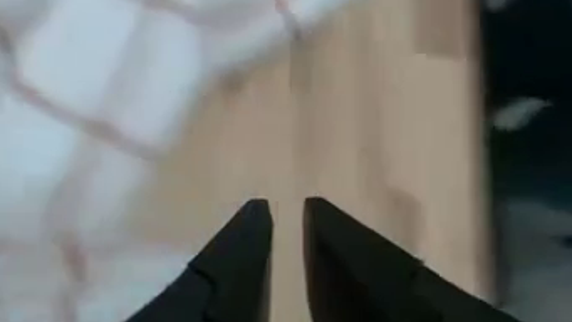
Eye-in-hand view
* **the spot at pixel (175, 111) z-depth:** 27.3 cm
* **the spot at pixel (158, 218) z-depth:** 26.6 cm
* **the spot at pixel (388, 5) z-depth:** 32.9 cm
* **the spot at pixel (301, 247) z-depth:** 29.7 cm
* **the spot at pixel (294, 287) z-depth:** 29.4 cm
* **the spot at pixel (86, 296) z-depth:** 25.1 cm
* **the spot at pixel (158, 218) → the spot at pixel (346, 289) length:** 20.1 cm
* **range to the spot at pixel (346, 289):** 7.9 cm
